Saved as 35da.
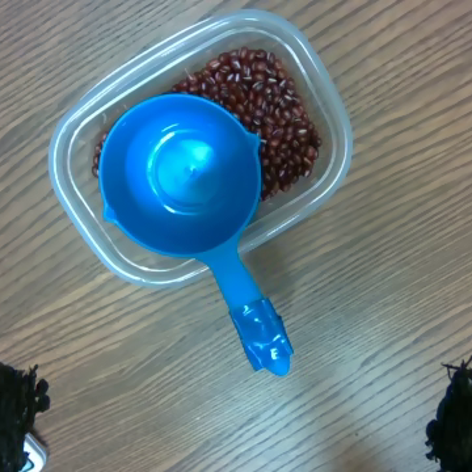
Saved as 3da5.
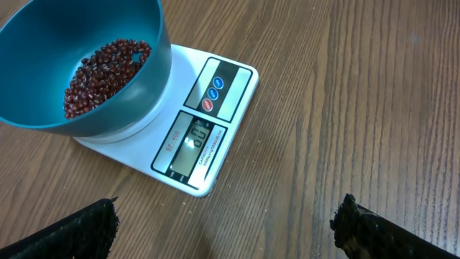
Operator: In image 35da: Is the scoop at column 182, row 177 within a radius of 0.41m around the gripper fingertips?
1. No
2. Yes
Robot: 2
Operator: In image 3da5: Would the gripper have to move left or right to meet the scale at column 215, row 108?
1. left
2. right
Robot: 1
